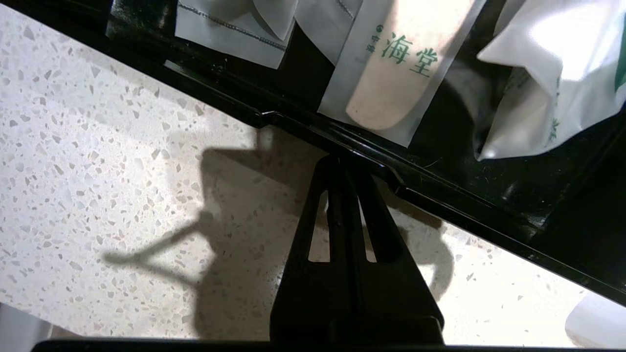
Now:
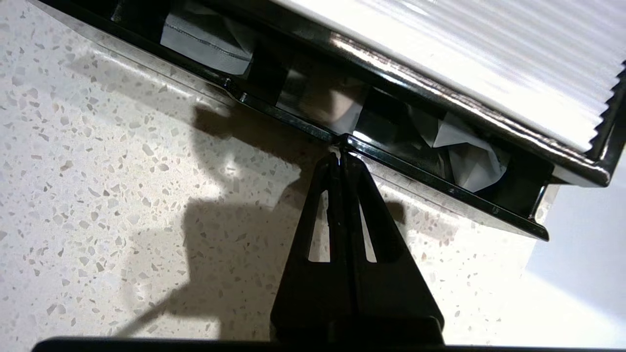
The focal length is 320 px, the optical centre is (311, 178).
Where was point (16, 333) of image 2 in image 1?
[127, 175]
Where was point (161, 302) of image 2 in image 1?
[266, 152]
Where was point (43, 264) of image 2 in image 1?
[141, 106]
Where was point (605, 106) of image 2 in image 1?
out of view
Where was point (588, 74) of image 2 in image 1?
out of view
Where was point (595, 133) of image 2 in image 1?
out of view
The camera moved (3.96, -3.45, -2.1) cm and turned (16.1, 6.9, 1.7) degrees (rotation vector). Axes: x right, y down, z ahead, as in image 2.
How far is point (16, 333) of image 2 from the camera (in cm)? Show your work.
Same point in image 1: (127, 175)
Lens distortion: small
Without the rotation = (127, 175) rotated by (-16.1, -6.9, -1.7) degrees = (63, 278)
Parallax in y = 278 - 333 = -55 px
Pixels from centre = 278 - 178 = 100 px
Depth = (focal length × move down - pixels from centre × move ahead) / parallax = (320 × (-3.45) - 100 × (-2.1)) / (-55) = (-1104 - (-210)) / (-55) = -894 / (-55) = 16.3 cm
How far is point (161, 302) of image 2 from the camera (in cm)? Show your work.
Same point in image 1: (266, 152)
Lens distortion: small
Without the rotation = (266, 152) rotated by (-16.1, -6.9, -1.7) degrees = (225, 245)
Parallax in x = 225 - 161 = 64 px
Pixels from centre = 225 - 311 = -86 px
Depth = (focal length × move right - pixels from centre × move ahead) / parallax = (320 × 3.96 - (-86) × (-2.1)) / 64 = (1267.2 - 180.6) / 64 = 1086.6 / 64 = 17.0 cm
